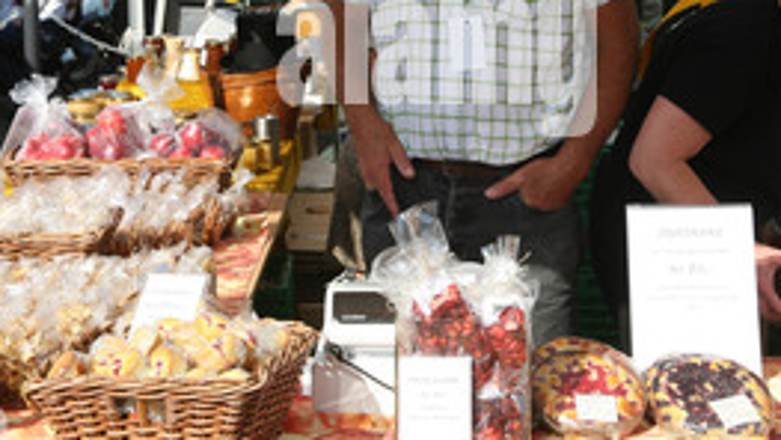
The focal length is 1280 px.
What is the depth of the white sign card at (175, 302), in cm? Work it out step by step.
Opposite edges: (136, 301), (208, 301)
Actual span ≈ 11.5 cm
Apparent span = 208 - 136 = 72 px
Distance = focal length × actual span / apparent span = 1280 × 11.5 / 72 = 204.4 cm
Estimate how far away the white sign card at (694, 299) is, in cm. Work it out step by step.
Opposite edges: (640, 204), (641, 372)
Actual span ≈ 26.6 cm
Apparent span = √((641 - 640)² + (372 - 204)²) = 168 px
Distance = focal length × actual span / apparent span = 1280 × 26.6 / 168 = 202.7 cm
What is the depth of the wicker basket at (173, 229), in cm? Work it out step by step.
Opposite edges: (108, 242), (238, 215)
Actual span ≈ 30.9 cm
Apparent span = √((238 - 108)² + (242 - 215)²) = 133 px
Distance = focal length × actual span / apparent span = 1280 × 30.9 / 133 = 297.4 cm
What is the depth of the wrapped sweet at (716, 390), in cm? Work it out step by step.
Opposite edges: (646, 392), (772, 395)
Actual span ≈ 19.5 cm
Apparent span = √((772 - 646)² + (395 - 392)²) = 126 px
Distance = focal length × actual span / apparent span = 1280 × 19.5 / 126 = 198.1 cm
